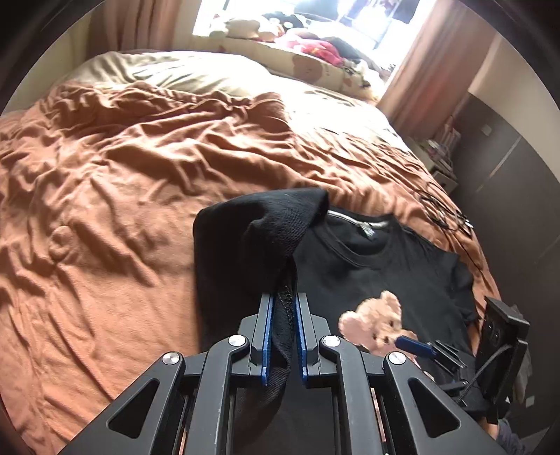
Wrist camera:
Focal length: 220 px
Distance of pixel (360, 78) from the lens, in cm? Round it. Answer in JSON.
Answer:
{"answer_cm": 100}
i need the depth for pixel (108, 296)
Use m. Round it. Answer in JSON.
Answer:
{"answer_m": 0.19}
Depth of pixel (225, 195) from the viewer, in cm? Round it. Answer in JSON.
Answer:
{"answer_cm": 32}
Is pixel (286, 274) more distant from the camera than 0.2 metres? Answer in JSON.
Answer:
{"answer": false}
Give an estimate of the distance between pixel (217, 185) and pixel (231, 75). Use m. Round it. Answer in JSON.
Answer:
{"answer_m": 0.47}
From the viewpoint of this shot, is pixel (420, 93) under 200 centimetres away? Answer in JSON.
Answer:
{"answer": true}
